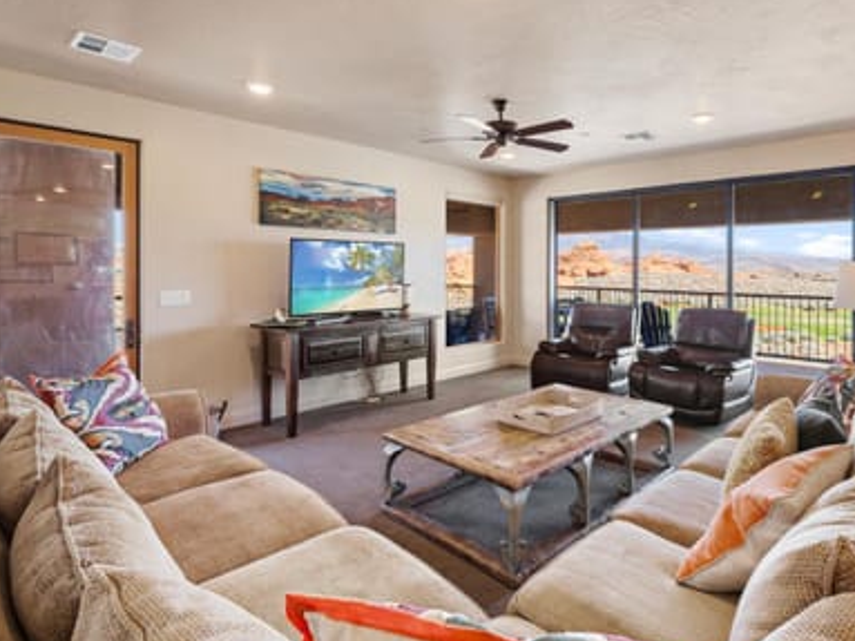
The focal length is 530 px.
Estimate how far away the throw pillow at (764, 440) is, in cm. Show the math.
Opposite edges: (790, 399), (723, 496)
True span ≈ 36.9 cm
Apparent span = √((790 - 723)² + (496 - 399)²) = 118 px
Distance = focal length · true span / apparent span = 530 · 36.9 / 118 = 165.7 cm
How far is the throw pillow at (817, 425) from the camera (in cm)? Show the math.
Opposite edges: (816, 398), (816, 447)
True span ≈ 16.5 cm
Apparent span = 447 - 398 = 49 px
Distance = focal length · true span / apparent span = 530 · 16.5 / 49 = 178.5 cm
